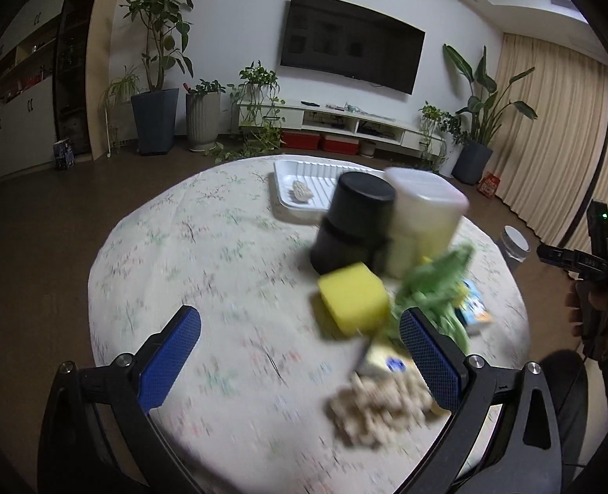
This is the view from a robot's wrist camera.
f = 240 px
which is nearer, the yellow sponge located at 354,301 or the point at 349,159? The yellow sponge located at 354,301.
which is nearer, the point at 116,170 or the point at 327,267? The point at 327,267.
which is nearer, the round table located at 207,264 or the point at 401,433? The point at 401,433.
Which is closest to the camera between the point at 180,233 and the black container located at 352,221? The black container located at 352,221.
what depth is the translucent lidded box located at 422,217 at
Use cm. Roughly 24.9cm.
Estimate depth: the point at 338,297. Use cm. Roughly 22.9cm.
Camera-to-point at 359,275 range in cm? Roughly 24.8cm.
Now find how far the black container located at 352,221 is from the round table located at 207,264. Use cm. Roughly 17.3cm.
